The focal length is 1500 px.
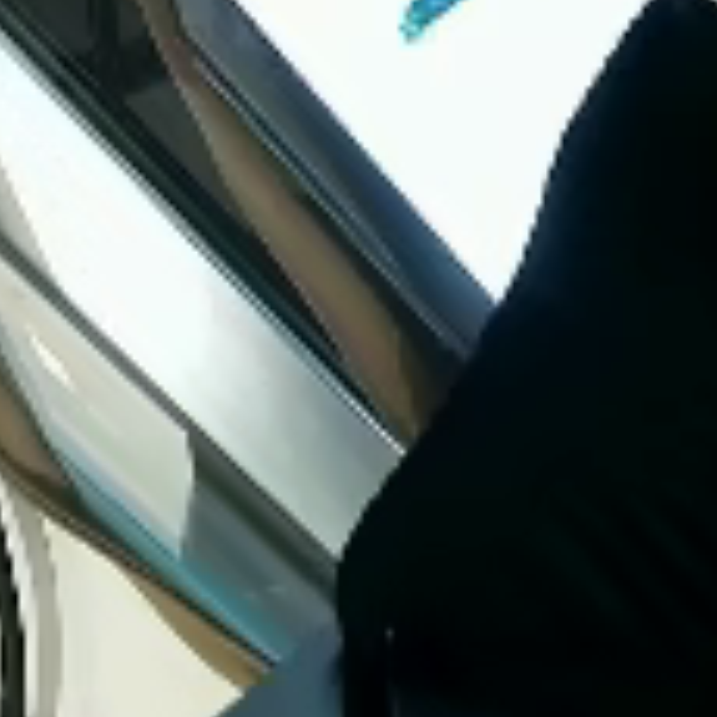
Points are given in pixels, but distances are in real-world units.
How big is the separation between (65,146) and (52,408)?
0.158ft

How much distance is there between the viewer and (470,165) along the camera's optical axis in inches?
10.47

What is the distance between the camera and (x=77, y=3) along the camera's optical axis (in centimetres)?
25.1

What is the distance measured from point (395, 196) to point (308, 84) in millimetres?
25

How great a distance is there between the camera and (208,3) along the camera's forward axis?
252mm

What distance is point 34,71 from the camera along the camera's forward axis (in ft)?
0.83

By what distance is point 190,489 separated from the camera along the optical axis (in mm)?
280

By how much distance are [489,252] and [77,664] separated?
112mm

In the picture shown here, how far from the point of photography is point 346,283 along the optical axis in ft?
0.87

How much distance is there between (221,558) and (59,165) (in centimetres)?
8.0

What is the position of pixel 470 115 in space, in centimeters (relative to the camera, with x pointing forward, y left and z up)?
(26.3, -2.0, 4.2)

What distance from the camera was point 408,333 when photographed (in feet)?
0.89

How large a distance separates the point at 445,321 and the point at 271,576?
0.196 ft

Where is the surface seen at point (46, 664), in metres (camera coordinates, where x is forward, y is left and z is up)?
(0.287, 0.060, -0.059)

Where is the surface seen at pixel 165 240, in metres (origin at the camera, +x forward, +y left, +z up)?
(0.266, 0.034, 0.021)

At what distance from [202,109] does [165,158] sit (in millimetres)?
17

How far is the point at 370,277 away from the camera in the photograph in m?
0.27

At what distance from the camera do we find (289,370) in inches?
10.84
